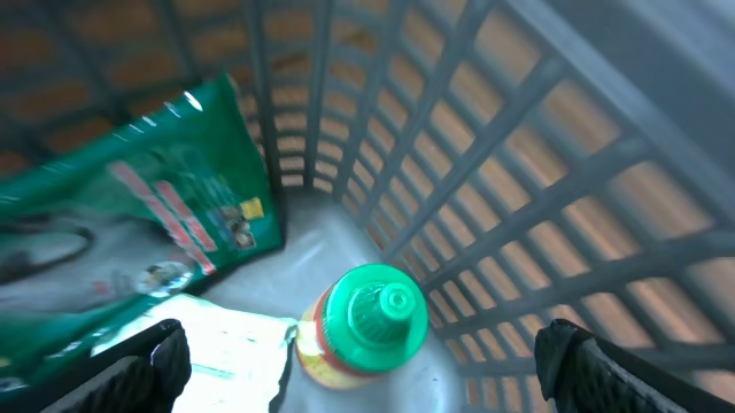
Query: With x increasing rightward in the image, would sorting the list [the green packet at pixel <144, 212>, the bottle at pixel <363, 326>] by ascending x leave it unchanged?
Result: yes
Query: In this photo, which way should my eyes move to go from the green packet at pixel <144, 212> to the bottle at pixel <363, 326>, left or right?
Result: right
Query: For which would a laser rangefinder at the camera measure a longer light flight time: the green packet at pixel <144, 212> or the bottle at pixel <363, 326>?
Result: the green packet
